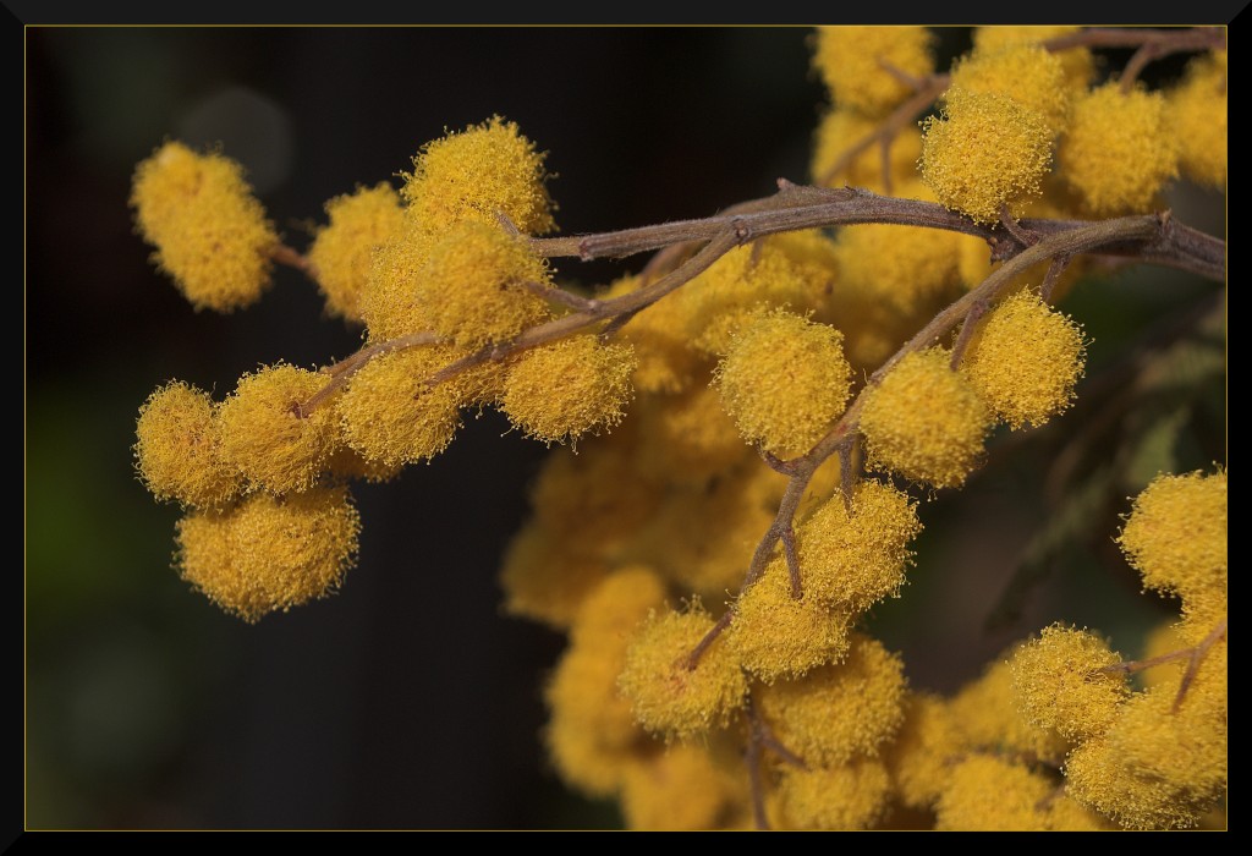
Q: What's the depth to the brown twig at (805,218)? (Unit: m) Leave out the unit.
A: 0.079
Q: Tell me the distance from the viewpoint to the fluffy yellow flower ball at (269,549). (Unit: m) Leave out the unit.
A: 0.084
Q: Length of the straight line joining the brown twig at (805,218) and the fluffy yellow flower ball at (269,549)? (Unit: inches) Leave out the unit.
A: 1.2
